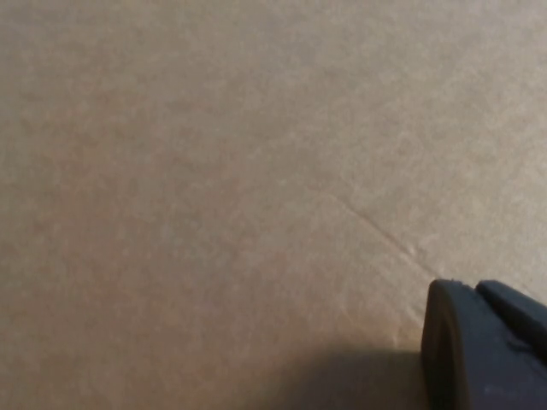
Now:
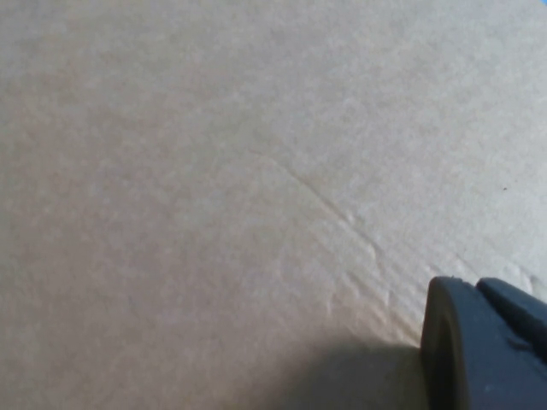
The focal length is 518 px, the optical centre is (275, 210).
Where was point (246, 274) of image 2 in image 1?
[312, 309]
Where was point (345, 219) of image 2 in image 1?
[407, 252]
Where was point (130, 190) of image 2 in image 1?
[199, 230]
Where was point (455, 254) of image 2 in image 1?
[522, 284]
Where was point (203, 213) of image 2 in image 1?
[268, 250]
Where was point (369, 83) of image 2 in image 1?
[423, 116]
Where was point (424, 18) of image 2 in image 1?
[474, 48]
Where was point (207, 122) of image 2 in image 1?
[267, 162]
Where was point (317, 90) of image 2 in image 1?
[371, 125]
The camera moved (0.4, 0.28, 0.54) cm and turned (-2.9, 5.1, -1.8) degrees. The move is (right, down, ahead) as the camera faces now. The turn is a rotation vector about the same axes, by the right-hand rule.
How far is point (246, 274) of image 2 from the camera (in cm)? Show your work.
Same point in image 1: (312, 309)
Lens distortion: small
Corrected for the turn = (312, 309) rotated by (2.9, -5.1, 1.8) degrees = (263, 282)
Disparity in x = 263 − 246 = 17 px
Pixels from centre = 263 − 275 = -12 px
Depth = (focal length × move right − pixels from centre × move ahead) / disparity = (518 × 0.4 − (-12) × 0.54) / 17 = (207.2 − (-6.48)) / 17 = 213.68 / 17 = 12.6 cm
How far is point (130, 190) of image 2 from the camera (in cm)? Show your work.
Same point in image 1: (199, 230)
Lens distortion: small
Corrected for the turn = (199, 230) rotated by (2.9, -5.1, 1.8) degrees = (151, 201)
Disparity in x = 151 − 130 = 21 px
Pixels from centre = 151 − 275 = -124 px
Depth = (focal length × move right − pixels from centre × move ahead) / disparity = (518 × 0.4 − (-124) × 0.54) / 21 = (207.2 − (-66.96)) / 21 = 274.16 / 21 = 13.1 cm
